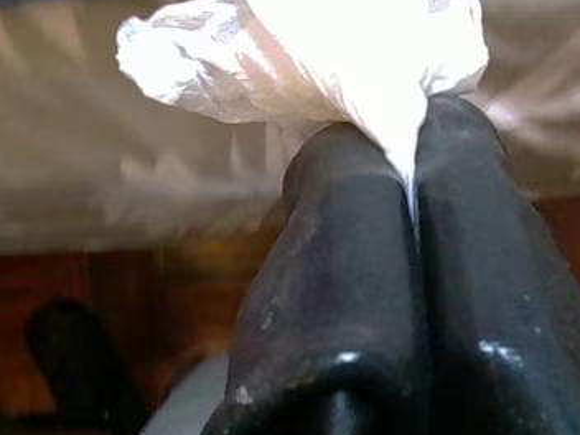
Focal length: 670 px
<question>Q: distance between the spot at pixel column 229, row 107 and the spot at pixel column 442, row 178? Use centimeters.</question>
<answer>5.0 centimeters</answer>
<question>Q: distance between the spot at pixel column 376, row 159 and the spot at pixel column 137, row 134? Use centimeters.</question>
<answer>19.4 centimeters</answer>
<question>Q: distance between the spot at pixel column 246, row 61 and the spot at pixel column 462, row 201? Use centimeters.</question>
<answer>4.7 centimeters</answer>
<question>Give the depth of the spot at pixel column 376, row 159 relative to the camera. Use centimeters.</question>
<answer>7.3 centimeters</answer>
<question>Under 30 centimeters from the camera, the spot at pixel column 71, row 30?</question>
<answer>Yes</answer>
